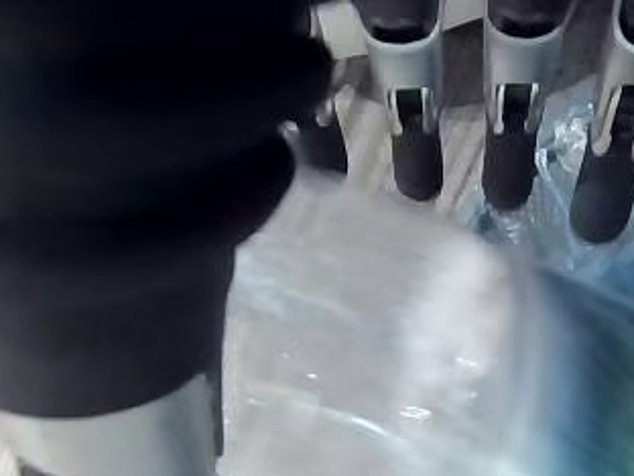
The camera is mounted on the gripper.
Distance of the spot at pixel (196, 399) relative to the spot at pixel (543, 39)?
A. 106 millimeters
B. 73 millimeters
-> A
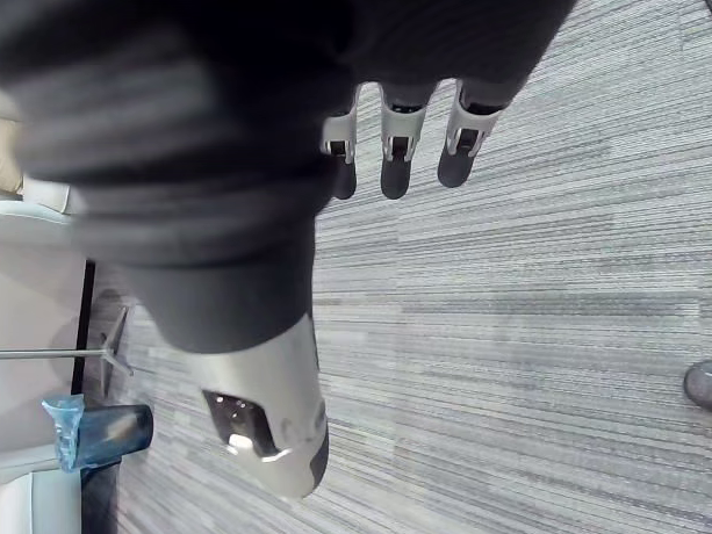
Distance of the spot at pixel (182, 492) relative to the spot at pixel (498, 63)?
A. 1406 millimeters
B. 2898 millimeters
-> A
